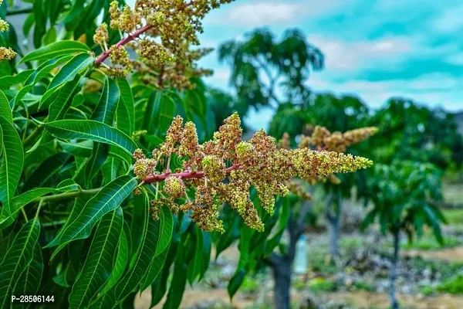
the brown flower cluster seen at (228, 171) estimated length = 12.7 inches
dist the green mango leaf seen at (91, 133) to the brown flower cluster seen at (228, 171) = 8.1 inches
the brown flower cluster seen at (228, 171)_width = 6.1 inches
